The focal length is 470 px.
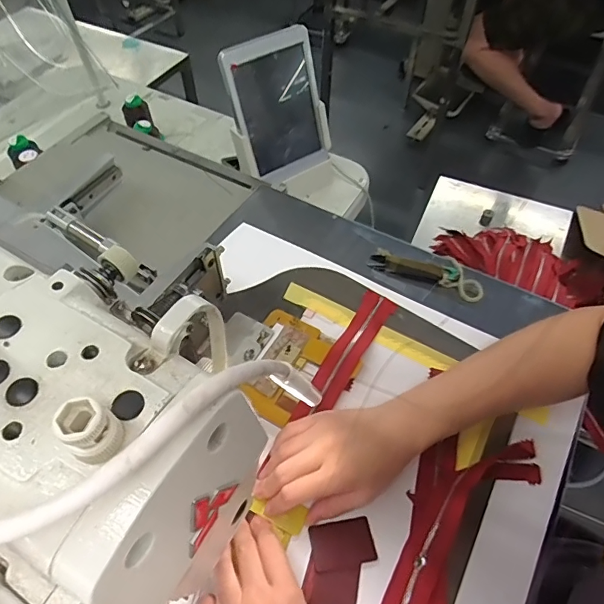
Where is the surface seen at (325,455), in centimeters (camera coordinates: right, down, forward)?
(1.9, 12.2, 37.0)

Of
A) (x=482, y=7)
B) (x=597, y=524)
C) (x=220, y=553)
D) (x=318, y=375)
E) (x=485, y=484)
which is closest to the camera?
(x=220, y=553)

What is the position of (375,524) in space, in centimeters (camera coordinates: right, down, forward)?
(6.3, 19.1, 40.2)

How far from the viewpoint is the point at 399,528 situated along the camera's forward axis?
399 millimetres

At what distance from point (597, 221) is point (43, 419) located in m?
1.14

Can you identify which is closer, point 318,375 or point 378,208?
point 318,375

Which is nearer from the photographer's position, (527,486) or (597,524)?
(527,486)

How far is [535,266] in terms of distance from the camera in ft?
2.60

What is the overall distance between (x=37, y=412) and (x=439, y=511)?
0.34 meters

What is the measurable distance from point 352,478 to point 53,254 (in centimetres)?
34.3

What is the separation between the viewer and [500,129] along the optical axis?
2.13 metres

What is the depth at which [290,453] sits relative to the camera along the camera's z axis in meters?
0.39

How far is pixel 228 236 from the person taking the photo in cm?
60.9

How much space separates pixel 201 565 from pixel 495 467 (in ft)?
0.88

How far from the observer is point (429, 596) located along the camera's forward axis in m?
0.37

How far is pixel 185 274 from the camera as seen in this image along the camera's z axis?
0.43m

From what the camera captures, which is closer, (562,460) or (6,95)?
(562,460)

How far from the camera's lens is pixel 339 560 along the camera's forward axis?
38.1 centimetres

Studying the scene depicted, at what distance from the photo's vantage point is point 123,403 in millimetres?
188

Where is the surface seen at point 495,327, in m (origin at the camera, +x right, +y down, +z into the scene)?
(0.215, 0.028, 0.519)

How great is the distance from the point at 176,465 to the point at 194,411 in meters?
0.02

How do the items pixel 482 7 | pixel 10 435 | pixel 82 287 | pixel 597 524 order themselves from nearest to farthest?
pixel 10 435
pixel 82 287
pixel 597 524
pixel 482 7

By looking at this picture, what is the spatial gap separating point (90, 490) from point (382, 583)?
0.30m
